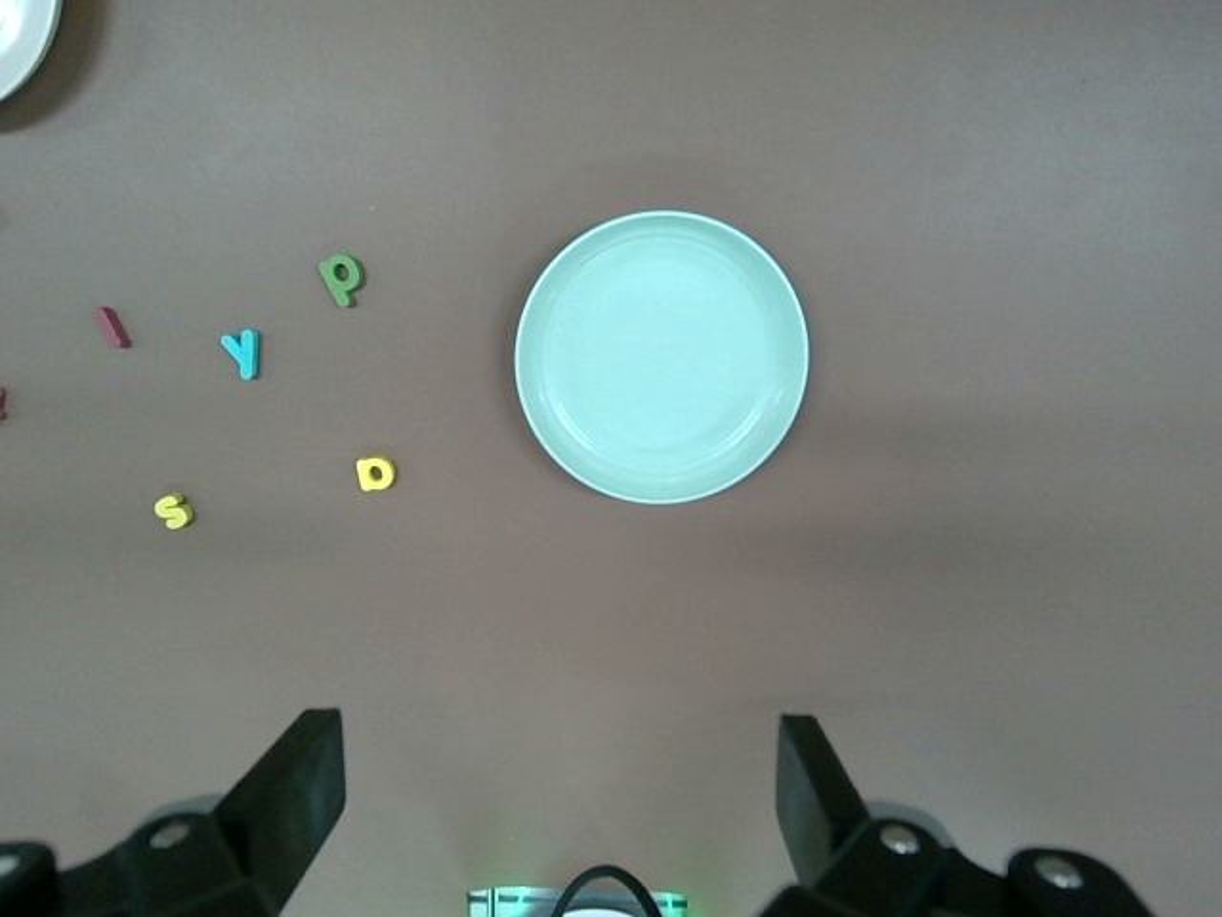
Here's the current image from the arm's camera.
Q1. Hey, how wide's the pale green plate? Tell me briefly.
A1. Somewhere near 19.8cm.

Q2. What depth would a depth sensor at the camera report for the pale green plate? Tell me briefly.
A2. 51.8cm from the camera.

